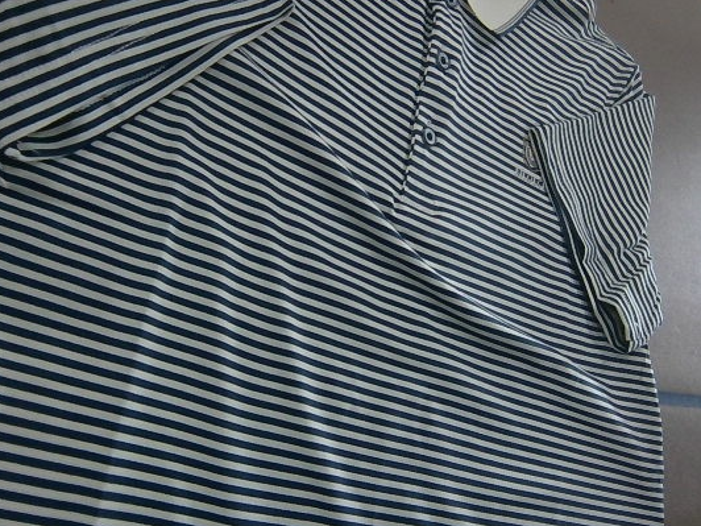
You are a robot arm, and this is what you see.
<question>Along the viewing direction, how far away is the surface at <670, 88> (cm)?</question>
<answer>54.9 centimeters</answer>
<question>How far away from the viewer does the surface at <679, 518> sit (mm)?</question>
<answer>450 millimeters</answer>
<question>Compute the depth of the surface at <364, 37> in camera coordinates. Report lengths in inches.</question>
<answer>13.7 inches</answer>
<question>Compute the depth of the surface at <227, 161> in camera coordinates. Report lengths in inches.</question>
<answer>11.3 inches</answer>
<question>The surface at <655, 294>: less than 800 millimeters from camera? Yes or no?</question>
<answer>yes</answer>
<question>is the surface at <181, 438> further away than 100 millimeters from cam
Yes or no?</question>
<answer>yes</answer>
